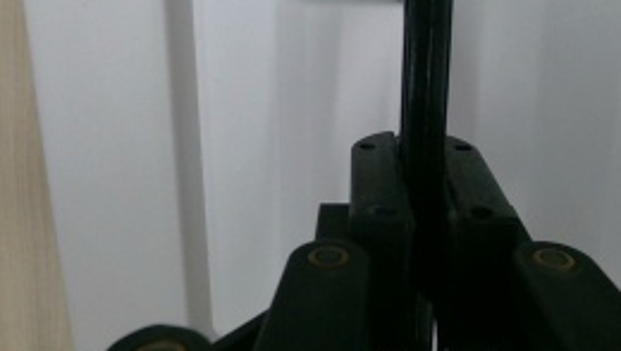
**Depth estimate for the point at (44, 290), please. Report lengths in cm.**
approx. 33.0cm

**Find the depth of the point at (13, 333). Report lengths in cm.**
approx. 33.8cm

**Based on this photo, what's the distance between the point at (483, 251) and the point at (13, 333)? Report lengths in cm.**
approx. 34.3cm

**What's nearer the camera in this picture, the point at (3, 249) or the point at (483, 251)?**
the point at (483, 251)

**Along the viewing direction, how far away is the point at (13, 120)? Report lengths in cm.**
approx. 30.0cm

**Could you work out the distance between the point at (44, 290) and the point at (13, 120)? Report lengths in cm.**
approx. 10.3cm

